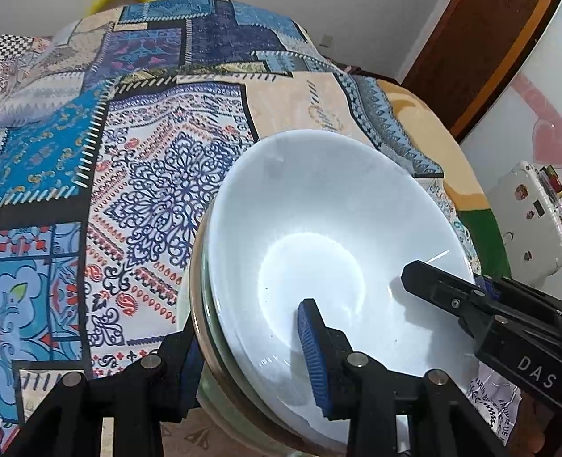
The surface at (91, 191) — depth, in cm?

19.4cm

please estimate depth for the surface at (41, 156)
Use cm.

19.1cm

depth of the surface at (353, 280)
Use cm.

15.1cm

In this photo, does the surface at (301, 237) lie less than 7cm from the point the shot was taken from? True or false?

false

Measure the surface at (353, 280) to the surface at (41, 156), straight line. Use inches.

11.9in

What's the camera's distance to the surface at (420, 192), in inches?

5.9in

